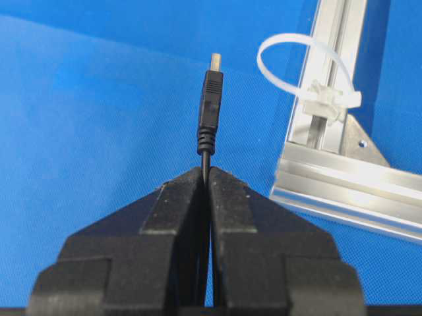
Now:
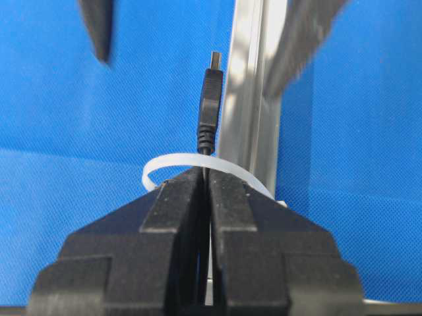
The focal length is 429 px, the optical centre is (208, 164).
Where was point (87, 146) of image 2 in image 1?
[199, 52]
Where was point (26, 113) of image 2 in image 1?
[152, 22]
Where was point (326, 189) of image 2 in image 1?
[390, 106]
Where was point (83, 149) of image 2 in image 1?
[196, 53]
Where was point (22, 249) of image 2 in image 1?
[145, 119]
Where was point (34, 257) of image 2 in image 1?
[154, 125]
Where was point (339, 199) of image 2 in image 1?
[400, 115]
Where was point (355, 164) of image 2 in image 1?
[416, 91]
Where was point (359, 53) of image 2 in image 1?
out of view
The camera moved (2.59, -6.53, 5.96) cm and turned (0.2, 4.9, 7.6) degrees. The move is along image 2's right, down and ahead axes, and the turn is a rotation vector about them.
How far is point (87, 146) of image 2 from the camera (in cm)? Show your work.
In image 1: (199, 52)
Lens distortion: small
With the camera's turn undone = (199, 52) rotated by (-0.2, -4.9, -7.6) degrees = (147, 57)
Shift in y = 57 - 146 = -89 px
Pixels from centre = 57 - 164 = -107 px
Depth = (focal length * move down - pixels from centre * move ahead) / shift = (429 * (-6.53) - (-107) * 5.96) / (-89) = (-2801.37 - (-637.72)) / (-89) = -2163.65 / (-89) = 24.3 cm
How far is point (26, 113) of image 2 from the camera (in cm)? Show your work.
In image 1: (152, 22)
Lens distortion: small
With the camera's turn undone = (152, 22) rotated by (-0.2, -4.9, -7.6) degrees = (96, 33)
Shift in y = 33 - 113 = -80 px
Pixels from centre = 33 - 164 = -131 px
Depth = (focal length * move down - pixels from centre * move ahead) / shift = (429 * (-6.53) - (-131) * 5.96) / (-80) = (-2801.37 - (-780.76)) / (-80) = -2020.61 / (-80) = 25.3 cm
